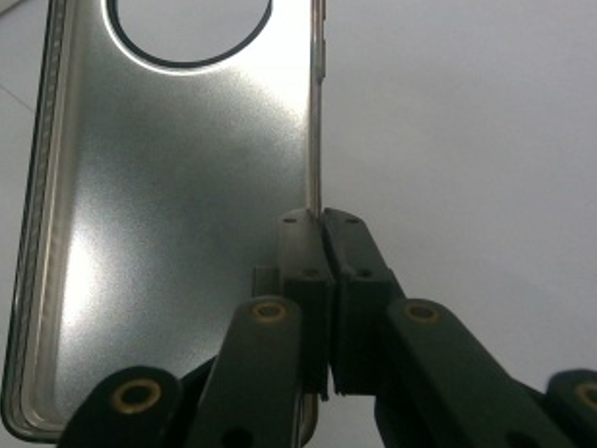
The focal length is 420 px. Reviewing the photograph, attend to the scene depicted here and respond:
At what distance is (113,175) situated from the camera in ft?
0.406

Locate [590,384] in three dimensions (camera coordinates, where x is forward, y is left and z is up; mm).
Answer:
(59, -39, -22)

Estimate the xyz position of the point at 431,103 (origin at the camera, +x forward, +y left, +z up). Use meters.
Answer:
(0.236, -0.073, 0.066)

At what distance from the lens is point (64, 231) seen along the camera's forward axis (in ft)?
0.387

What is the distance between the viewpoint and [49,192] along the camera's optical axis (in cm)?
11.9

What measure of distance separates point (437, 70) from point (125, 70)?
180mm

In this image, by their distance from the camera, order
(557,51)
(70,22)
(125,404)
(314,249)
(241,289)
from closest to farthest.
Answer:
1. (125,404)
2. (314,249)
3. (241,289)
4. (70,22)
5. (557,51)

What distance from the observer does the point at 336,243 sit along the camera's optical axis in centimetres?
9.1

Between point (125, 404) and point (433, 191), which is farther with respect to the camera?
point (433, 191)

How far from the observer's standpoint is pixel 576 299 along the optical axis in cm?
18.3

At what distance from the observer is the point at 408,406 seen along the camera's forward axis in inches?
2.59

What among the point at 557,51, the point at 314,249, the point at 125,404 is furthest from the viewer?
the point at 557,51

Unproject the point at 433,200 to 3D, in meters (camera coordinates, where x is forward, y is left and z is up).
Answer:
(0.208, -0.065, 0.011)

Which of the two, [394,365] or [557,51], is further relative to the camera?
[557,51]

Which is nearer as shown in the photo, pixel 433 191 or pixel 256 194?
pixel 256 194

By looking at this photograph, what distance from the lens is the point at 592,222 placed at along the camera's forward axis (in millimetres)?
198

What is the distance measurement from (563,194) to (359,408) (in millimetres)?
139

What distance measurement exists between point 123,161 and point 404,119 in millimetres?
158

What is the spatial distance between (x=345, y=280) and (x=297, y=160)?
0.176ft

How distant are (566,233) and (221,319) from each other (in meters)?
0.167

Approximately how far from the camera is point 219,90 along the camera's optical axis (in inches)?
5.18

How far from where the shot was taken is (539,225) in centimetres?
19.9

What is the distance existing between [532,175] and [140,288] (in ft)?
0.623
